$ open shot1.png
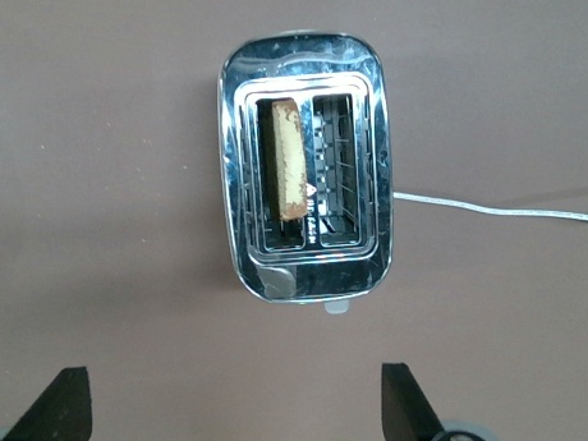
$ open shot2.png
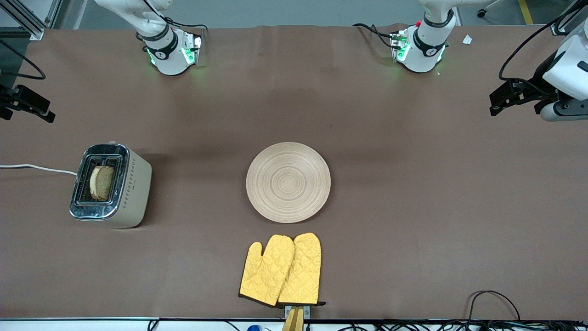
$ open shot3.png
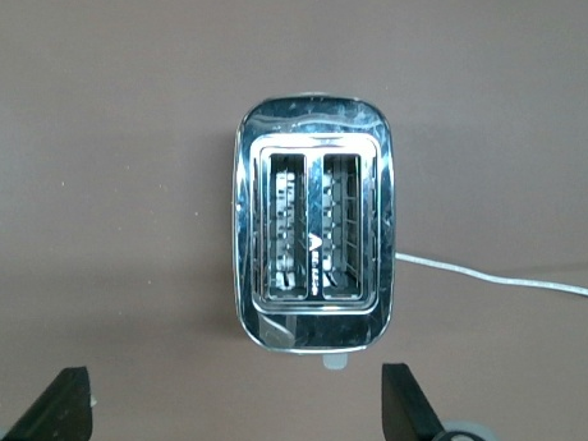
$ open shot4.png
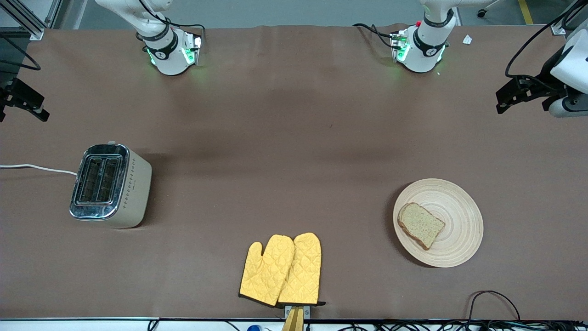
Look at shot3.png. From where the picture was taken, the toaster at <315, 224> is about 474 millimetres away.
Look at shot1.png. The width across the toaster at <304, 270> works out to 156 millimetres.
